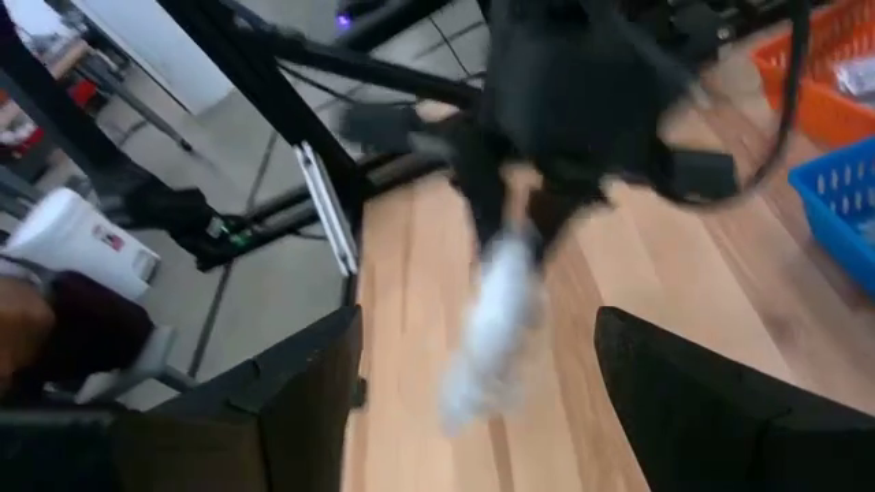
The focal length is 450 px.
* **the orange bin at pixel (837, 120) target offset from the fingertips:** right 256 millimeters; up 32 millimeters; forward 210 millimeters
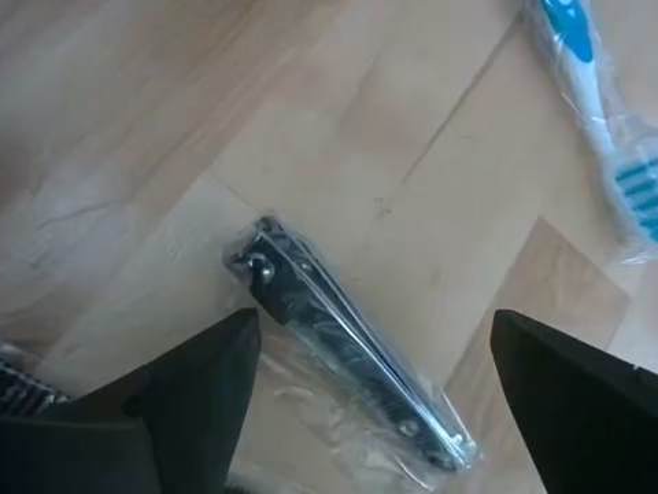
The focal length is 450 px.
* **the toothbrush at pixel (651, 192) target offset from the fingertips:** right 90 millimeters; up 24 millimeters; forward 45 millimeters
